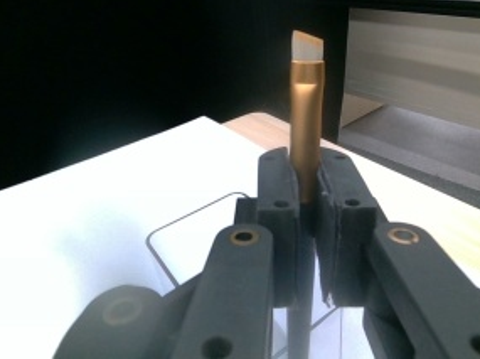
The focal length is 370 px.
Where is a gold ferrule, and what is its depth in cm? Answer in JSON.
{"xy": [307, 69], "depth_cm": 8.7}
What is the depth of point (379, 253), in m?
0.066
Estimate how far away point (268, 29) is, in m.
1.054
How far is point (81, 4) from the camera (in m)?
0.740
